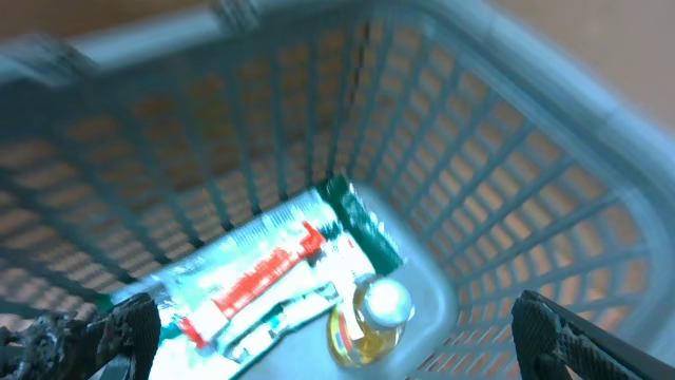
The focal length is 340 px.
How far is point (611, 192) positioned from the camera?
0.213 meters

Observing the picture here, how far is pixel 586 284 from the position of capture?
0.226m

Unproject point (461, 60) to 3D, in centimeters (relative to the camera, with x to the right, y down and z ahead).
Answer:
(9.2, -9.7, 25.5)

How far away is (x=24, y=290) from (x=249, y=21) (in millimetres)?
258

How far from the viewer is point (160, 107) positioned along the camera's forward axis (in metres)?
0.218

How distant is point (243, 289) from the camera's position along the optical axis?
319 millimetres

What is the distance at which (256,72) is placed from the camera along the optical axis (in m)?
0.243

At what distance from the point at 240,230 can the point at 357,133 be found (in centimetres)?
16.3

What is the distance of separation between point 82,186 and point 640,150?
347 mm

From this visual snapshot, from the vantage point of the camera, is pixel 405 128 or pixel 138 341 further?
pixel 405 128

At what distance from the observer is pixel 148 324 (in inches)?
3.30

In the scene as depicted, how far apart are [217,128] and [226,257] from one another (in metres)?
0.147

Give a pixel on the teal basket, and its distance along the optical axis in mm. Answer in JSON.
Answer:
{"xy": [506, 211], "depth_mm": 287}

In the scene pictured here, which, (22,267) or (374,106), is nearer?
(22,267)

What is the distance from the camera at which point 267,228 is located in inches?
14.71

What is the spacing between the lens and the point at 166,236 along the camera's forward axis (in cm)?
31.6

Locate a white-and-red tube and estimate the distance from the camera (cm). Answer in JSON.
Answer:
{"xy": [264, 280], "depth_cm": 32.4}

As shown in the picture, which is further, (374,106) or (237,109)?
(374,106)

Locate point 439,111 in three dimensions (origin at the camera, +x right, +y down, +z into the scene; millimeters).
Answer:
(87, -68, 295)

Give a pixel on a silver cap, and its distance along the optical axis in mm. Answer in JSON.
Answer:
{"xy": [368, 316], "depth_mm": 219}
